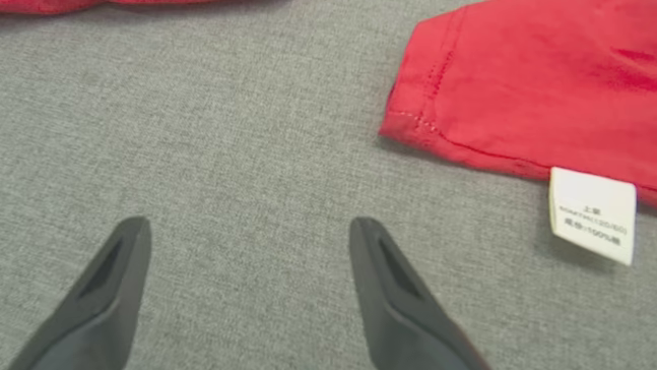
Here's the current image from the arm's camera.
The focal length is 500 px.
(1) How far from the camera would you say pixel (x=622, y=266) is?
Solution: 7 inches
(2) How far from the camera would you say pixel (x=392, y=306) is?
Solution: 3 inches
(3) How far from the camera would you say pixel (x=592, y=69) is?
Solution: 9 inches
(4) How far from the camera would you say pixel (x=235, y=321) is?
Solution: 6 inches
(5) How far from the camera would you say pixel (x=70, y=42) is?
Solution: 8 inches
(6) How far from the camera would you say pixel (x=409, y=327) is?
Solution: 3 inches
